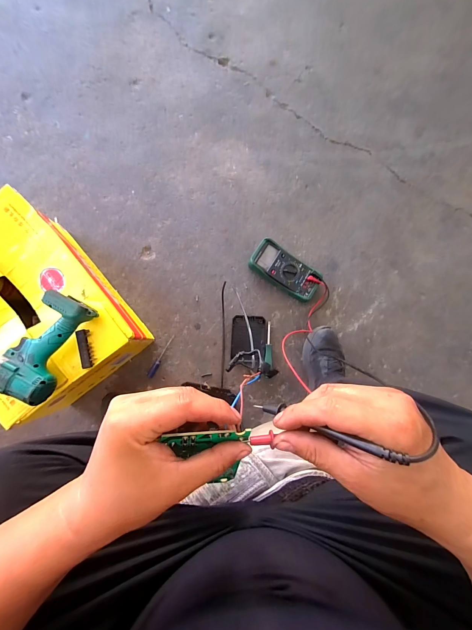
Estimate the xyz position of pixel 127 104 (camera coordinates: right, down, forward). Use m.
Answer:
(-0.327, -0.633, 0.793)

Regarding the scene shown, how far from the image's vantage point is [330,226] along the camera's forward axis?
804mm

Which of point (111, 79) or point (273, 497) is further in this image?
point (111, 79)

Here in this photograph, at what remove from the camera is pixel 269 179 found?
80.5cm

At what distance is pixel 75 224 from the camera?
2.424 ft

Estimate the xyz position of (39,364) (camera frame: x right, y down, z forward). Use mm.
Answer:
(-343, 86, 465)

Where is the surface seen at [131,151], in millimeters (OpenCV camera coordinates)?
(-307, -482, 778)

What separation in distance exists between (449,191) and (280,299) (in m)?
0.644

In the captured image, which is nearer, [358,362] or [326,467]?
[326,467]

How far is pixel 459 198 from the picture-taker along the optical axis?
0.828 m

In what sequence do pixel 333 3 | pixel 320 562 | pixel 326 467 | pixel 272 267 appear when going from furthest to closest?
pixel 333 3, pixel 272 267, pixel 320 562, pixel 326 467

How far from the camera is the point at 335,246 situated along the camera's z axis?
79.4 centimetres

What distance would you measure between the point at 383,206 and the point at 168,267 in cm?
68.3

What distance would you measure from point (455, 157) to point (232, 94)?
743 millimetres

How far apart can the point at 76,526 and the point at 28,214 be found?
1.896 feet

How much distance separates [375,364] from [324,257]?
1.124ft

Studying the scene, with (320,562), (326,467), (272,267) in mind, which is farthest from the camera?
(272,267)

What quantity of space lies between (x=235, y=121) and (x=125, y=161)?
1.166 feet

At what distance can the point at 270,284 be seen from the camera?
0.764 metres

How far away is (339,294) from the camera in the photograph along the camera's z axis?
2.535ft

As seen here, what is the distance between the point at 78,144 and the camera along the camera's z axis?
30.28 inches

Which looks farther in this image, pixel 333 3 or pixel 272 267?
pixel 333 3

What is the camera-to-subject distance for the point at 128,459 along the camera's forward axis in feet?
0.571
